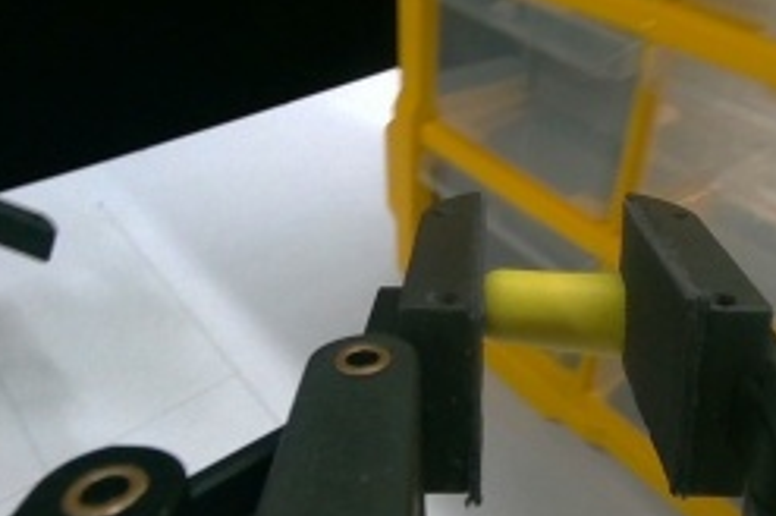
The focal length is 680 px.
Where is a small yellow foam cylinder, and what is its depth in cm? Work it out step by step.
Position in the image: (554, 309)
Edge pixels: (552, 347), (556, 271)
Apparent size = √((556 - 552)² + (347 - 271)²) = 76 px
True size ≈ 1.0 cm
Distance from the camera = focal length × true size / apparent size = 680 × 1.0 / 76 = 8.9 cm
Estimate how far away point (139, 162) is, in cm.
50.8
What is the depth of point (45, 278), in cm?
40.4
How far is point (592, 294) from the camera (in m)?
0.092
